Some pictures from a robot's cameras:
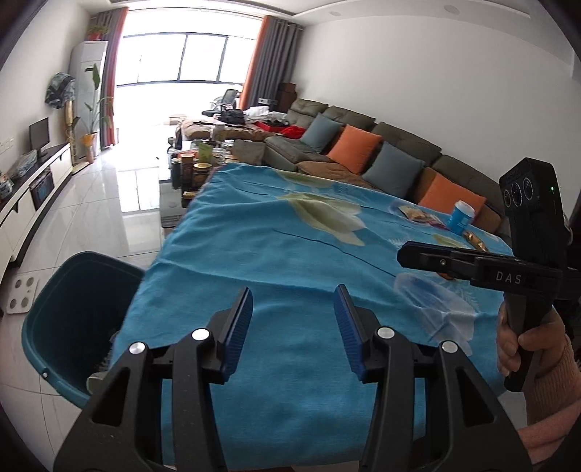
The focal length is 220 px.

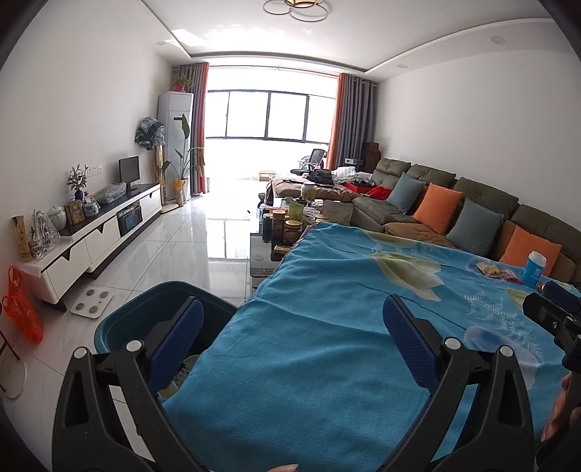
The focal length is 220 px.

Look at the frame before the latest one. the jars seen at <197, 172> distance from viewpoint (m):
1.0
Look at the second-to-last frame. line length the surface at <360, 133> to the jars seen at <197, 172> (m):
1.5
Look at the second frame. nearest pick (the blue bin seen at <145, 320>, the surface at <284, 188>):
blue bin seen at <145, 320>
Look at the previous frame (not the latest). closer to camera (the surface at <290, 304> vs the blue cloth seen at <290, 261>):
surface at <290, 304>
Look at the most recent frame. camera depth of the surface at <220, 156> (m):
4.7
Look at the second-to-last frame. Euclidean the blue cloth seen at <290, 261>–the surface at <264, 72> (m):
3.9
